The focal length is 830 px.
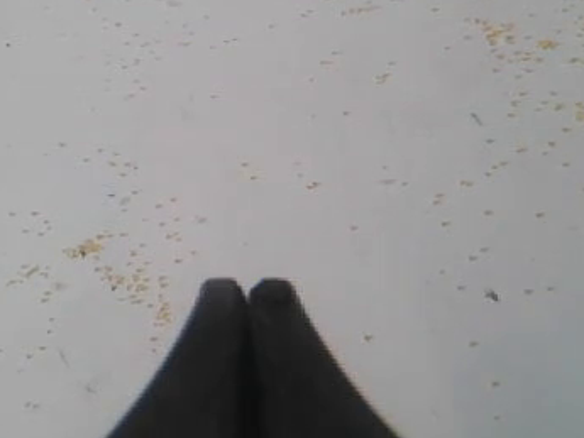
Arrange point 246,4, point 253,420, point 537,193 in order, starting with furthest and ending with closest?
1. point 246,4
2. point 537,193
3. point 253,420

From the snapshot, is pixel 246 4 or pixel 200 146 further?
pixel 246 4

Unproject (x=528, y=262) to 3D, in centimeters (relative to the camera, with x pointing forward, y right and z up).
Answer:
(26.8, 7.3, -1.3)

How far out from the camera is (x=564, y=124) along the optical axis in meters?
0.302

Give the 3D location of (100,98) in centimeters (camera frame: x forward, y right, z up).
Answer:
(36.2, -8.5, 5.3)

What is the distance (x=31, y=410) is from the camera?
0.266 meters

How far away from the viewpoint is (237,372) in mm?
92

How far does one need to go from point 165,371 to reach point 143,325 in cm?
19.2

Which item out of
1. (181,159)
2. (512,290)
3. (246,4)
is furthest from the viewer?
(246,4)

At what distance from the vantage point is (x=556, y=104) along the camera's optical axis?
0.309m

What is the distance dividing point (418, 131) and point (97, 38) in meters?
0.171

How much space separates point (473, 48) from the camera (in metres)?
0.336

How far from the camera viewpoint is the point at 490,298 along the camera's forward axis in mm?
263

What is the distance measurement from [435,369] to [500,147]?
3.55 inches

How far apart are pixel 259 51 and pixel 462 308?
155 mm

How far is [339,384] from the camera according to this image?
0.091 meters

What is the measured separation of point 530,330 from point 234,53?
0.588ft

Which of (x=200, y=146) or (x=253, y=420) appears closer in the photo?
(x=253, y=420)

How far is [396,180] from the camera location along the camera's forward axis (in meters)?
0.299

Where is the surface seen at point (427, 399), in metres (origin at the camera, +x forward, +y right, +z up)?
(0.246, 0.038, -0.050)

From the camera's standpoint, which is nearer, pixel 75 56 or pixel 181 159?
pixel 181 159

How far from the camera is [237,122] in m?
0.334

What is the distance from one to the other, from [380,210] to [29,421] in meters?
0.132
